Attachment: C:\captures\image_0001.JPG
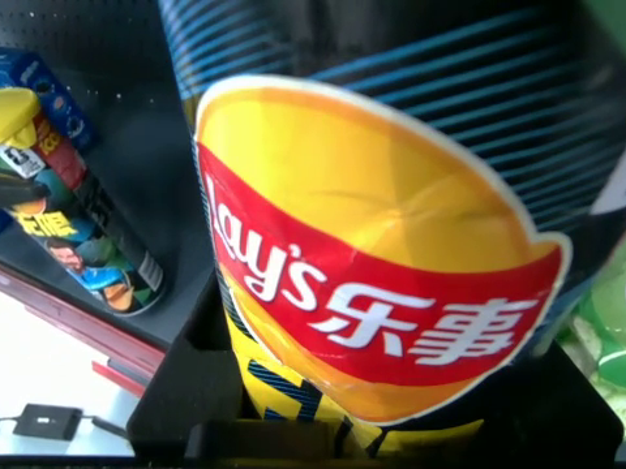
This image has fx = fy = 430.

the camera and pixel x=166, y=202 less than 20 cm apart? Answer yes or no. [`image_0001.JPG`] no
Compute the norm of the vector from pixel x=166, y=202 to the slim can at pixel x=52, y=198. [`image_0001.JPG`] Estimated: 19.2 cm.
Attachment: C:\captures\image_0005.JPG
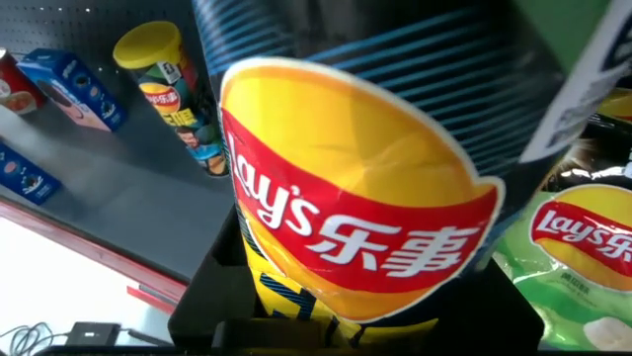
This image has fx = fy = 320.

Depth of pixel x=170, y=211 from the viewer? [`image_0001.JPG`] Depth: 49.3 cm.
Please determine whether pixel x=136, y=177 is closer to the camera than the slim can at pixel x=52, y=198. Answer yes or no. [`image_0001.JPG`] no
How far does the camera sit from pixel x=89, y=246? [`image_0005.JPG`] Close to 44.3 cm.
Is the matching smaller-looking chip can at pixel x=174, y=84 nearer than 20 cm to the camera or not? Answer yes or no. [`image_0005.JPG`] no
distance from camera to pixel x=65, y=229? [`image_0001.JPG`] 33.1 cm or so.
